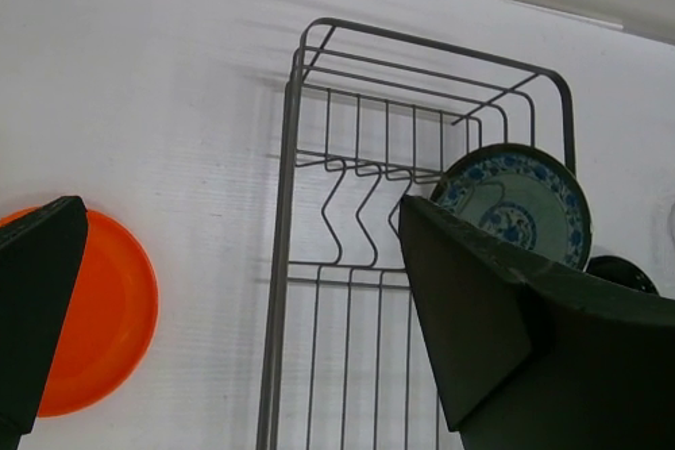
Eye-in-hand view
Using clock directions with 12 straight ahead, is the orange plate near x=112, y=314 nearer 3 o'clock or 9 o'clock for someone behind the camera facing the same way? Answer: 9 o'clock
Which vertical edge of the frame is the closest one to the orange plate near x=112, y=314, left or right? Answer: left
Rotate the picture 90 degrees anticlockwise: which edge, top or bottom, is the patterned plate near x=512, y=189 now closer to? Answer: top
